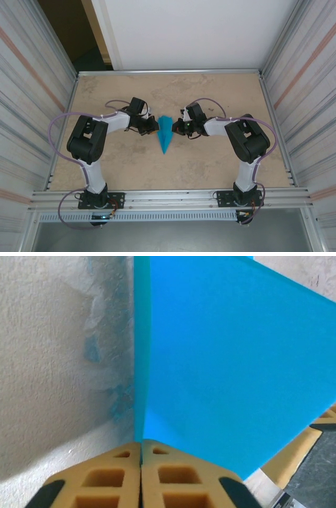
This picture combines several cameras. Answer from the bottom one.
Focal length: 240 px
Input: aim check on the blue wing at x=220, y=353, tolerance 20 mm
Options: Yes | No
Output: No
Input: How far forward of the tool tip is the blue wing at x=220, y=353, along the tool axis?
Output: 1.9 cm
